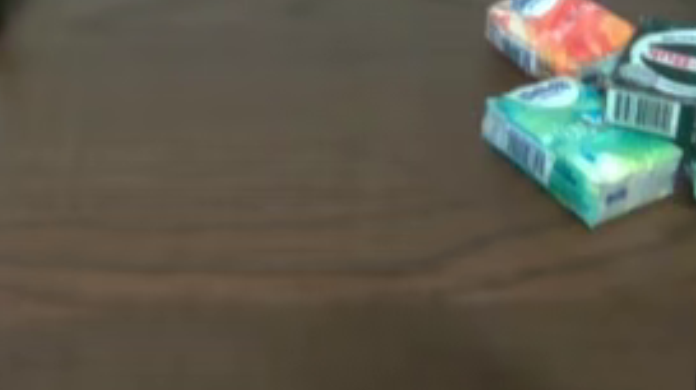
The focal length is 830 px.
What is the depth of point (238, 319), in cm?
32.6
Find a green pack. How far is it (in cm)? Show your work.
Location: (608, 166)
Edge pixels: (513, 92), (652, 200)
Size in pixels = √((652 - 513)² + (200 - 92)²) = 176 px
Real size ≈ 7.7 cm
Depth = focal length · real size / size in pixels = 830 · 7.7 / 176 = 36.3 cm
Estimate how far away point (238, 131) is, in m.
0.430
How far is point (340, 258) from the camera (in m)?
0.350
